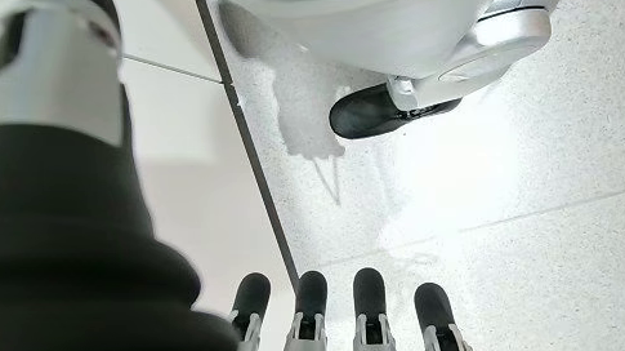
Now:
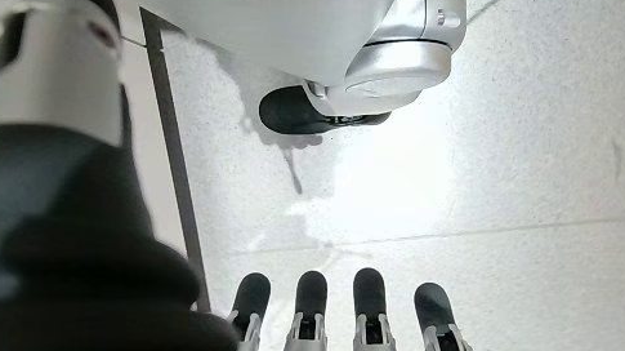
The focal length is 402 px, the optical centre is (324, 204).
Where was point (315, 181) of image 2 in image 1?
[393, 180]
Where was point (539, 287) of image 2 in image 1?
out of view
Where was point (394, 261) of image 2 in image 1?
[491, 247]
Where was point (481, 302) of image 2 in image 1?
[596, 276]
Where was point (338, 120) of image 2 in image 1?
[410, 114]
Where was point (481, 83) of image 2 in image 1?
[556, 45]
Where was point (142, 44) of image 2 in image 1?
[219, 82]
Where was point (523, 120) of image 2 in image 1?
[611, 74]
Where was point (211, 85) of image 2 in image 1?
[281, 107]
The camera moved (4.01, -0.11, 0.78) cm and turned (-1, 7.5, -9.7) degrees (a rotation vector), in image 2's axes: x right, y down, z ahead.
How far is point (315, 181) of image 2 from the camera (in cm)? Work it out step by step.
Same point in image 1: (393, 180)
Lens distortion: small
Without the rotation = (393, 180) rotated by (1, -7.5, 9.7) degrees = (344, 181)
Shift in x = 344 − 315 = 29 px
Pixels from centre = 344 − 324 = 20 px
Depth = (focal length × move right − pixels from centre × move ahead) ÷ shift = (402 × 4.01 − 20 × 0.78) ÷ 29 = (1612.02 − 15.6) ÷ 29 = 1596.42 ÷ 29 = 55.0 cm
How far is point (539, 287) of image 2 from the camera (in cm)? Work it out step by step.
Same point in image 1: out of view, so can't triangulate
Depth ≈ 55.4 cm
